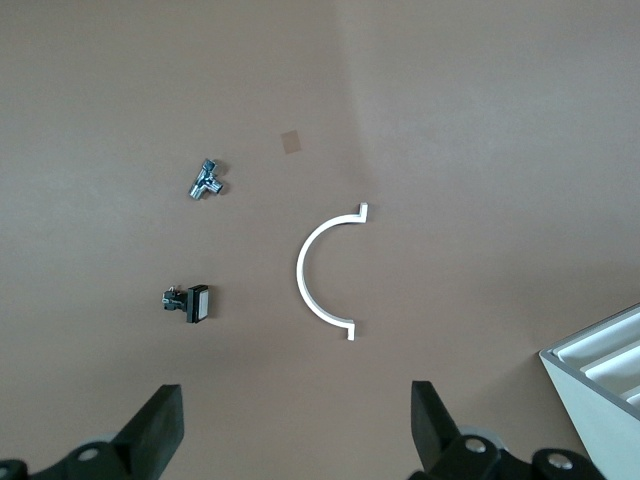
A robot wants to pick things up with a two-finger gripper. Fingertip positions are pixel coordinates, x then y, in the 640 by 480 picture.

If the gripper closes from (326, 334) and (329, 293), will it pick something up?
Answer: Yes

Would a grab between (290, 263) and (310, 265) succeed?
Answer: Yes

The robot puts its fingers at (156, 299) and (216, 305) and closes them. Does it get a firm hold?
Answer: Yes

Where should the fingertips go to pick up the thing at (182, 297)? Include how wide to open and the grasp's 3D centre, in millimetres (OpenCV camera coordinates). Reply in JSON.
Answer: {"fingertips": [[185, 324], [187, 278]], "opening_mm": 70, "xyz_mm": [-201, 85, 569]}

